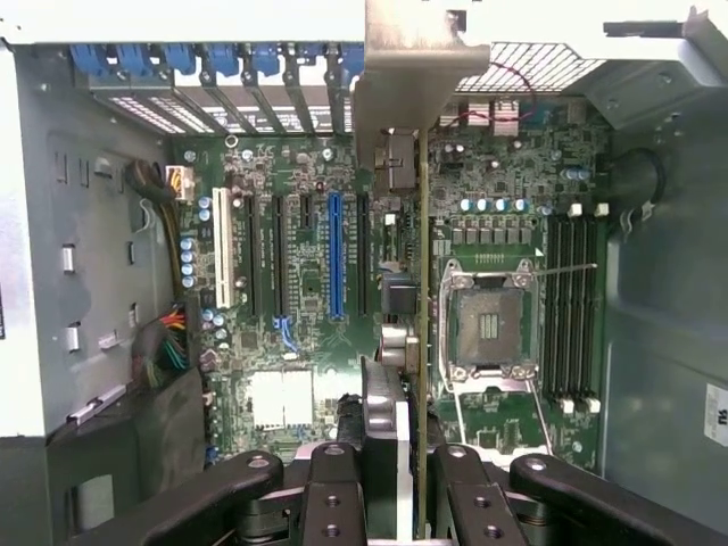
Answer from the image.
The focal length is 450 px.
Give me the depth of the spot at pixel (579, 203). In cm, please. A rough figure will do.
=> 33 cm
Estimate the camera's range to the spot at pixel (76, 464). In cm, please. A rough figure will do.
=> 20 cm
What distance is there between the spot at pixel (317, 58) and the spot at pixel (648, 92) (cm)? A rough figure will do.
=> 17 cm
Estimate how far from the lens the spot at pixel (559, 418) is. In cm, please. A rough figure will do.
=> 35 cm
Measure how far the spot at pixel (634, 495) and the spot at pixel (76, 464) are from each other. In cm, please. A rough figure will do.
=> 22 cm
